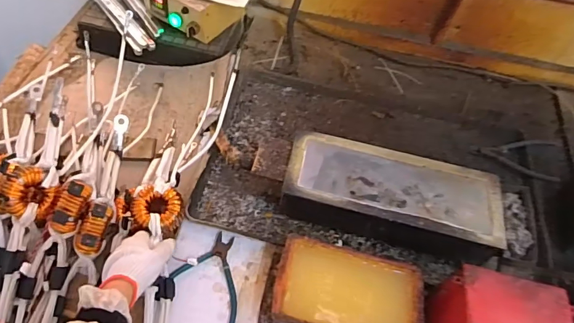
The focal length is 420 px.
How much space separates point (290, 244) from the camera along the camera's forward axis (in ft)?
2.092

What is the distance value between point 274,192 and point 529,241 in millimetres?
390

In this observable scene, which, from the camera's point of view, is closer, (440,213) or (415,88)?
(440,213)

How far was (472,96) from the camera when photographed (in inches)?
40.55

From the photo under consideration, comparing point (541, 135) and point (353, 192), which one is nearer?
point (353, 192)

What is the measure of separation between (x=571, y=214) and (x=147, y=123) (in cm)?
81.2

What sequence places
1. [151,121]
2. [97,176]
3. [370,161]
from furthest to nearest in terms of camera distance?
[151,121]
[370,161]
[97,176]

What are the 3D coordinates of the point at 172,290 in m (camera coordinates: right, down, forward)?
(-0.174, 0.194, 0.615)

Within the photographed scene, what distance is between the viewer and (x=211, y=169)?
782mm

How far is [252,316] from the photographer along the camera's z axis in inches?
24.70

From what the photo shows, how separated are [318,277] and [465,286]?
19.3 cm

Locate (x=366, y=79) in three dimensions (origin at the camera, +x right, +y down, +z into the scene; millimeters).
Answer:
(179, -191, 1025)

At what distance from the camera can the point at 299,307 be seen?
589mm

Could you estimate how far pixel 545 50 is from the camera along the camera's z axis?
3.564 ft

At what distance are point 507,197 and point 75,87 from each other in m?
0.885

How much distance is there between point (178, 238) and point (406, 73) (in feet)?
2.204

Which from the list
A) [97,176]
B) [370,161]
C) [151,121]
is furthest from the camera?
[151,121]

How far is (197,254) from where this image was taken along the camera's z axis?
0.667m

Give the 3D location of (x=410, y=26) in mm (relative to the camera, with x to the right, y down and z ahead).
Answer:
(286, -321, 1060)

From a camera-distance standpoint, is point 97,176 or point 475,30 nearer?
point 97,176

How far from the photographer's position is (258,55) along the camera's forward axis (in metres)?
1.024

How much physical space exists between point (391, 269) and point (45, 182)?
1.740 feet

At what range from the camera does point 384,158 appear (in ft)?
2.446
